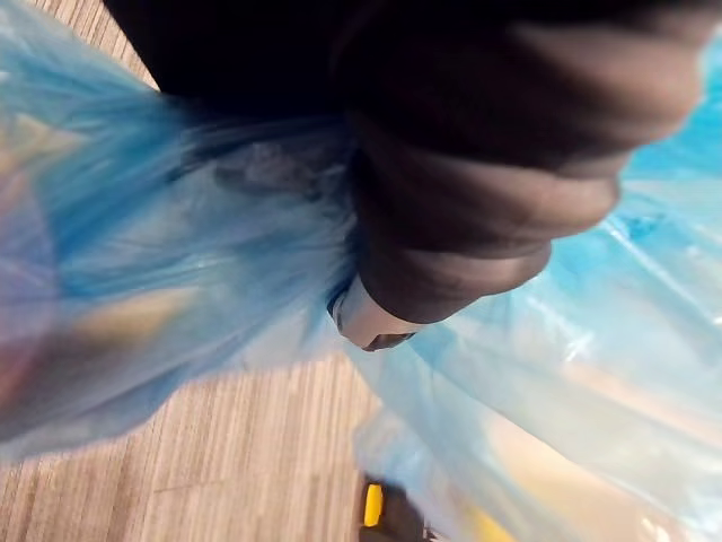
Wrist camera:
(1) Hey, which is nearer the camera, point 542,247 or point 7,251?
Solution: point 542,247
(2) Let me know the depth of point 73,456.
Solution: 50.8 cm
(3) Are the camera and point 262,451 separated by more than 53 cm?
Solution: yes
